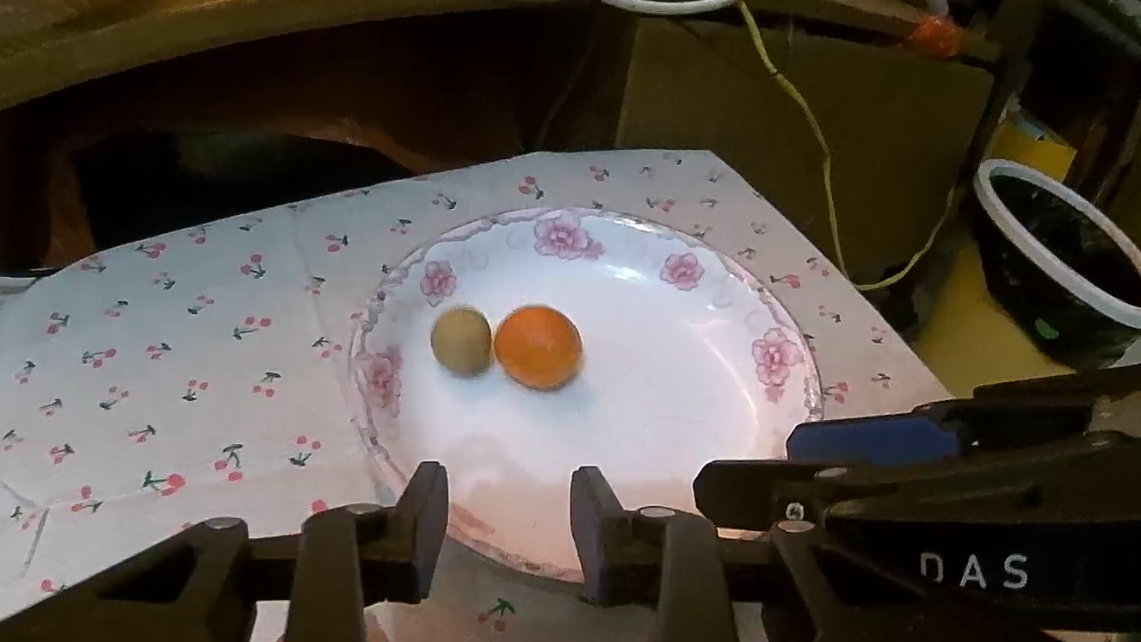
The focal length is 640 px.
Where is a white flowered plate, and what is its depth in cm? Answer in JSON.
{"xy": [711, 431], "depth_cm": 24.3}
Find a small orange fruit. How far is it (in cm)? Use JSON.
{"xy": [539, 347], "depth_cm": 24.1}
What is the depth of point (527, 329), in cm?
24.4
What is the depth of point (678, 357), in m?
0.268
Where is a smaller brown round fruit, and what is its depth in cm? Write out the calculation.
Pixel: (461, 341)
Endpoints: (461, 306), (461, 377)
Size in the image = 377 - 306 = 71 px
Physical size ≈ 2.8 cm
Depth = focal length · physical size / size in the image = 640 · 2.8 / 71 = 25.2 cm
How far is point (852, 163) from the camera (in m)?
0.462
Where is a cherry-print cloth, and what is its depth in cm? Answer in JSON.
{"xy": [101, 379], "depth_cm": 24.6}
